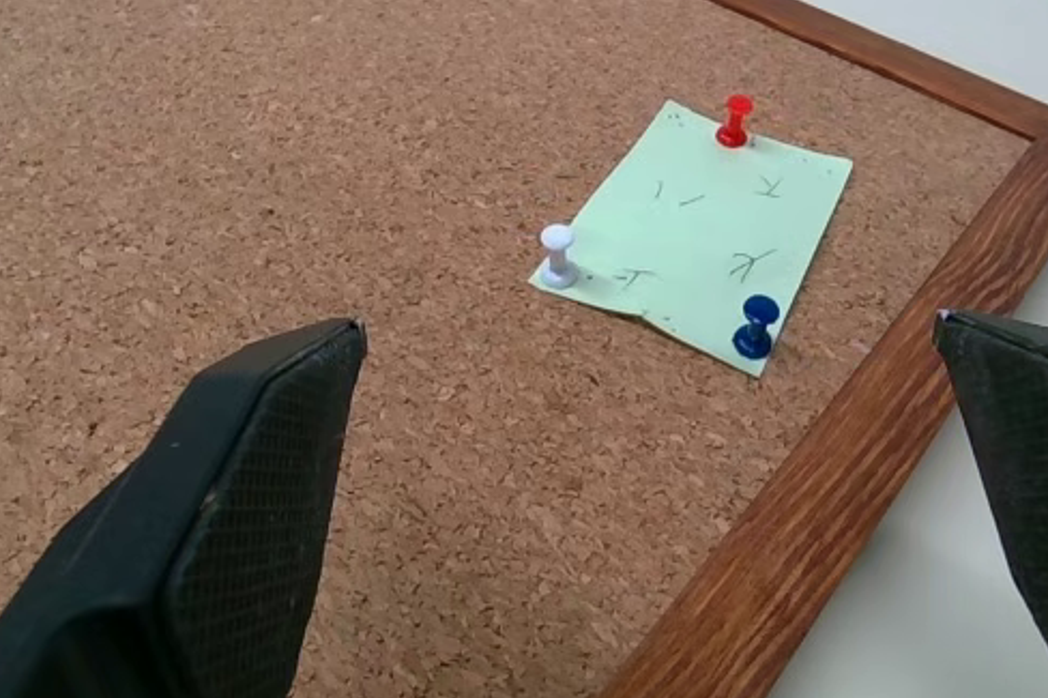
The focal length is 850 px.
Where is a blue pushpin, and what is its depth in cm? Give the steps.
Pixel: (752, 340)
Edge pixels: (747, 358), (767, 296)
Span in pixels = sqrt((767 - 747)^2 + (358 - 296)^2) = 65 px
True span: about 1.3 cm
Depth = focal length * true span / span in pixels = 850 * 1.3 / 65 = 17.0 cm
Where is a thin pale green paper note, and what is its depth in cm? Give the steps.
Pixel: (694, 228)
Edge pixels: (600, 186), (807, 270)
Span in pixels = sqrt((807 - 600)^2 + (270 - 186)^2) = 223 px
True span: about 5.1 cm
Depth = focal length * true span / span in pixels = 850 * 5.1 / 223 = 19.4 cm
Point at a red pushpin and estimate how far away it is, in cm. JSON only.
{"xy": [733, 136], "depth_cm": 21.6}
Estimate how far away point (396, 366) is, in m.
0.159
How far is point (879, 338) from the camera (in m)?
0.175
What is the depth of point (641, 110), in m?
0.225
